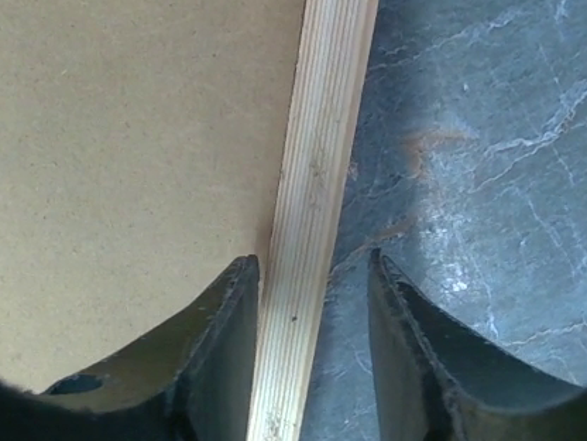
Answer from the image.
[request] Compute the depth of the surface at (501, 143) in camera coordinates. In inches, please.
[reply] Around 6.1 inches.
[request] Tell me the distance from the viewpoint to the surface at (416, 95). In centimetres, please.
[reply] 15.3 centimetres from the camera.
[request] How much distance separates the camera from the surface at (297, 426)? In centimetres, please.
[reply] I'd say 16.6 centimetres.
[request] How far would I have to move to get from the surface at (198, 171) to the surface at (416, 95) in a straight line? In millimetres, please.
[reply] Straight line: 61 millimetres.
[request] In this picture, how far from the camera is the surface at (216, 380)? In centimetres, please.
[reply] 8.8 centimetres from the camera.
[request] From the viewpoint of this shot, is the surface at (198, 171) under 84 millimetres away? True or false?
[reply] False
